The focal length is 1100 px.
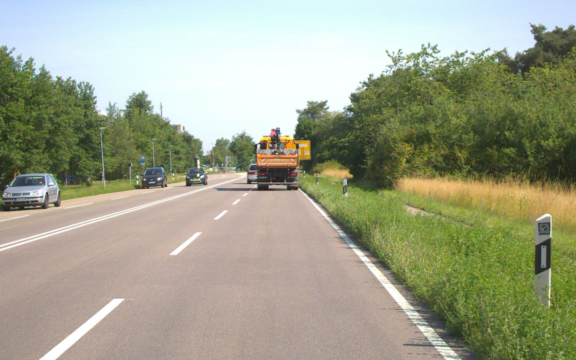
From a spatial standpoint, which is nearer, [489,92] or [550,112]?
[550,112]

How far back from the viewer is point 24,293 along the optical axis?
12886 millimetres

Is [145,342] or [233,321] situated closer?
[145,342]

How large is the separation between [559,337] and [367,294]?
598cm

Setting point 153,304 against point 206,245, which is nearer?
point 153,304

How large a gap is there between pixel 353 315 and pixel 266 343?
1937 millimetres

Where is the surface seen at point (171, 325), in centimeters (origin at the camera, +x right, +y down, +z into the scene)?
(-111, 138, 1052)

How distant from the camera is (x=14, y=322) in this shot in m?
10.5

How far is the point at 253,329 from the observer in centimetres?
1028

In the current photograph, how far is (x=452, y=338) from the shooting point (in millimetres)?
9654

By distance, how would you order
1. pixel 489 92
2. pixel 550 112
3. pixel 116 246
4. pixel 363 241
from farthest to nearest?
1. pixel 489 92
2. pixel 550 112
3. pixel 363 241
4. pixel 116 246

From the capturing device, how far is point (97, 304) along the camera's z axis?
11.8 m

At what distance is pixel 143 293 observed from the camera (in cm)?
1305

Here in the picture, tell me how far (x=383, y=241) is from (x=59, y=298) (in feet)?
24.9

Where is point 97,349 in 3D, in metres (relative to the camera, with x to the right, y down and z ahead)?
(-1.58, 1.39, 9.12)

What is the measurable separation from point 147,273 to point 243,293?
2.64m

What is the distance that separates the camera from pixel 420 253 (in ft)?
51.6

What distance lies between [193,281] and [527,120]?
4278cm

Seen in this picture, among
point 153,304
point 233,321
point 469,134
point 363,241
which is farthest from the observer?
point 469,134

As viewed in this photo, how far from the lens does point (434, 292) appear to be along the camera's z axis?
38.5ft

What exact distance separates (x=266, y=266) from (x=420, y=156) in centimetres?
4179

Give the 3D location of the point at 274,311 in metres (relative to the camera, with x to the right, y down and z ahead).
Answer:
(-0.15, 1.36, 11.47)

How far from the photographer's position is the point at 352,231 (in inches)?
985
